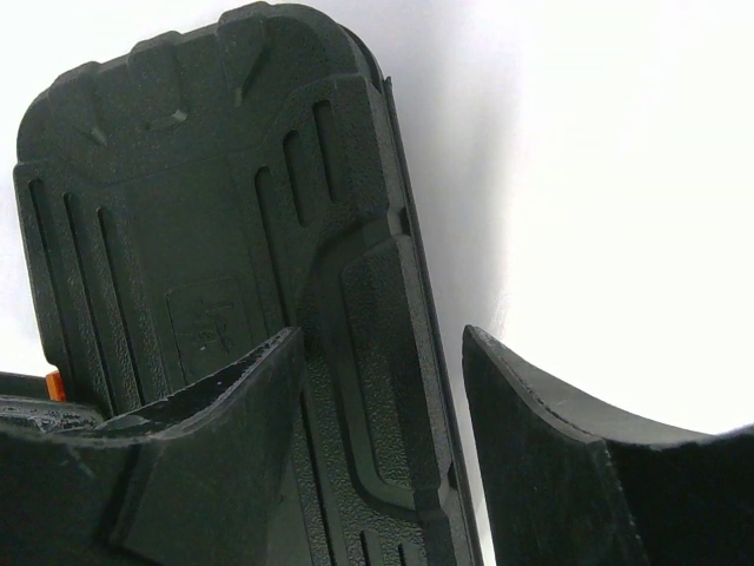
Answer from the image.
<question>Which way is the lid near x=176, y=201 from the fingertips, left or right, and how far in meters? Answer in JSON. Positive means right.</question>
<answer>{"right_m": -0.07}</answer>
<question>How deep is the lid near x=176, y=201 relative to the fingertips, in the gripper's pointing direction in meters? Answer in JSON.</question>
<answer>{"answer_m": 0.04}</answer>
